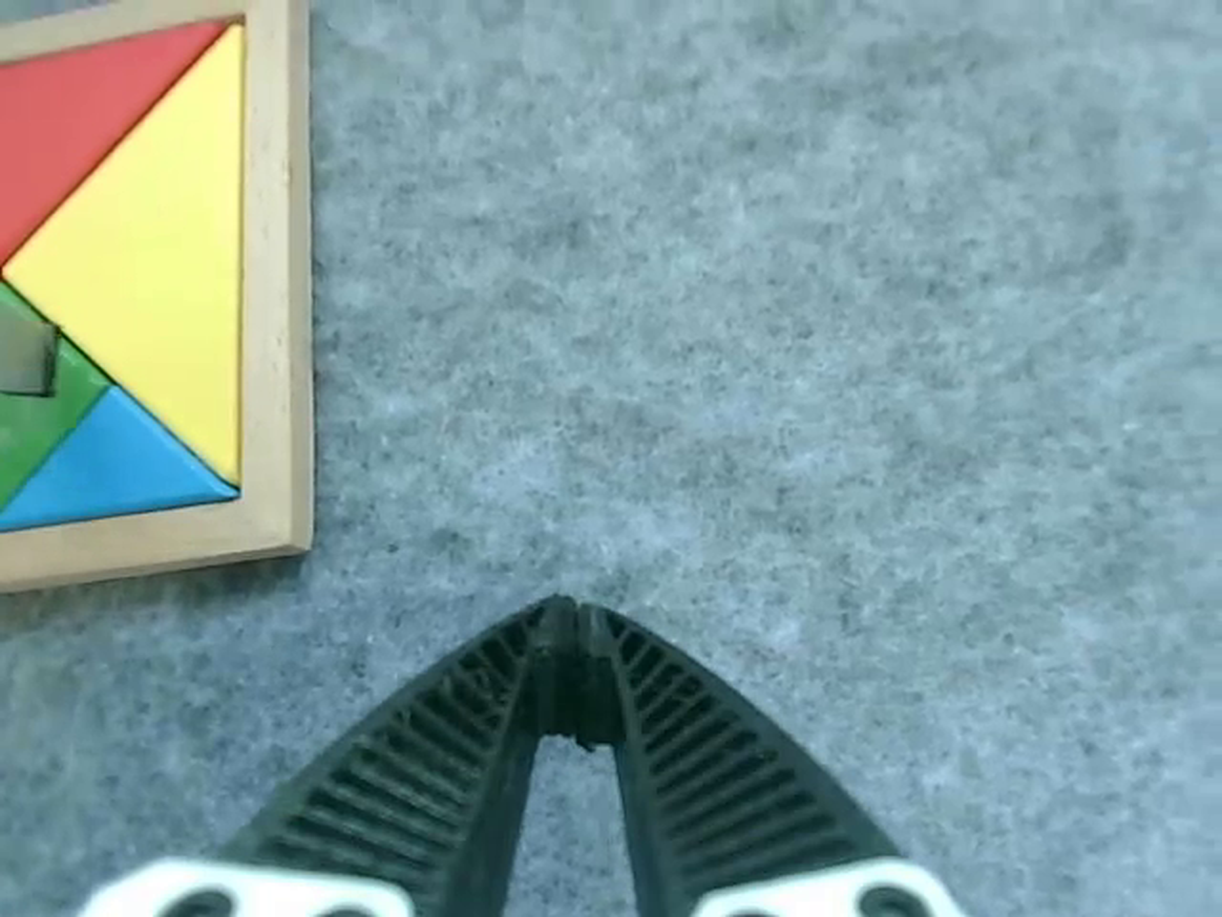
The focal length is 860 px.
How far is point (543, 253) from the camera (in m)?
0.161
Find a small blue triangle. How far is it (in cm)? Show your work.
Position in the image: (115, 469)
Edge pixels: (102, 393), (119, 514)
Size in the image = sqrt((119 - 102)^2 + (514 - 393)^2) = 122 px
Real size: about 2.3 cm
Distance from the camera = focal length * real size / size in the image = 860 * 2.3 / 122 = 16.2 cm
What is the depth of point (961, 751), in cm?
13.2
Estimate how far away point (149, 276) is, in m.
0.161
